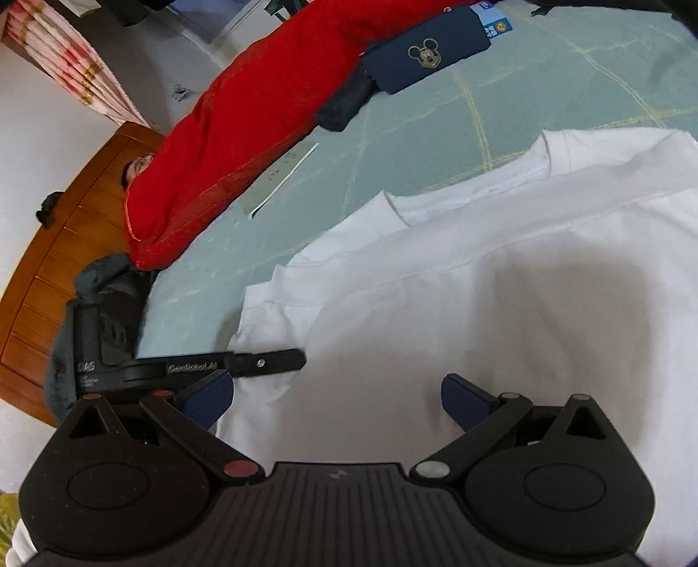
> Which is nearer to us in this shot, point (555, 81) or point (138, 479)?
It's point (138, 479).
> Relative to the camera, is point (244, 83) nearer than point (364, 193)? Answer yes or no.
no
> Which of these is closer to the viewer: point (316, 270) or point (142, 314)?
That's point (316, 270).
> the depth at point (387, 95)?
Somewhere near 443 millimetres.
